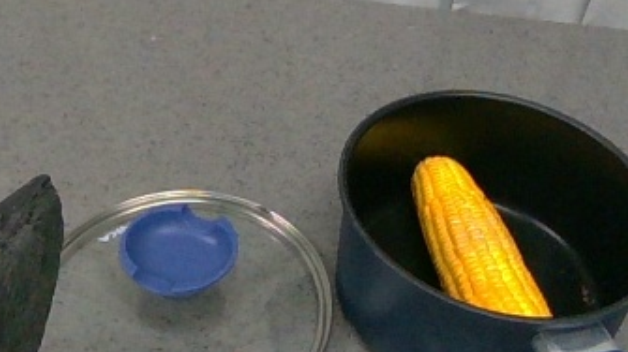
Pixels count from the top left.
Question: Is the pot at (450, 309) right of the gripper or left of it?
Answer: right

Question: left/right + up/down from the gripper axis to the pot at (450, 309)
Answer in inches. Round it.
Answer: 2 in right and 8 in down

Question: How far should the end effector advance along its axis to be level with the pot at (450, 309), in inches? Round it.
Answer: ~6 in

